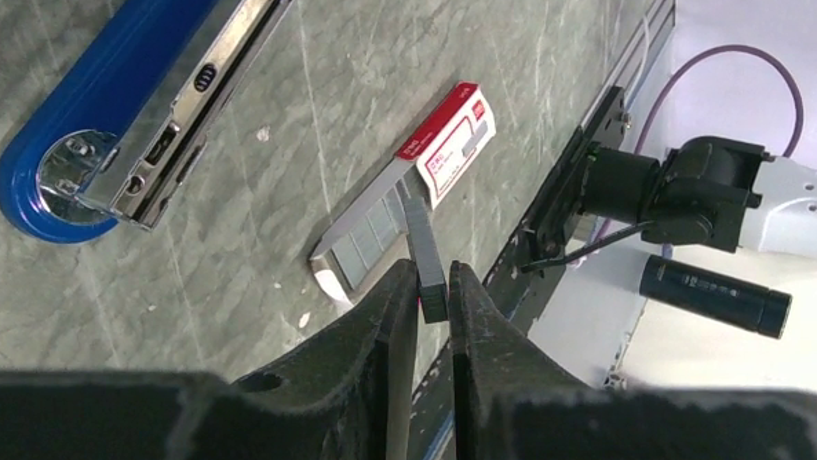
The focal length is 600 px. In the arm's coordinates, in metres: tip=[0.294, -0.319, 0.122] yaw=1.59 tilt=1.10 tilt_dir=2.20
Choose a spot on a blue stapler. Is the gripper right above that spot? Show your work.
Blue stapler: at (104, 152)
Going straight down, the gripper lands at: (168, 189)
Error right in the image ~ -0.027 m
Error up in the image ~ 0.023 m
Image right, in the arm's axes = (cos(yaw), sin(yaw)) = (cos(1.59), sin(1.59)) = (-0.019, 1.000)
Image up, in the arm's axes = (-sin(yaw), cos(yaw)) = (-1.000, -0.019)
Move = error right * image right + error up * image up = -0.027 * (-0.019, 1.000) + 0.023 * (-1.000, -0.019) = (-0.022, -0.027) m
Target = tip + move = (0.294, -0.319) + (-0.022, -0.027) = (0.272, -0.346) m
Distance to move = sqrt((-0.022)**2 + (-0.027)**2) = 0.035 m
Lined up (within 0.02 m)? 0.035 >= 0.02, so no
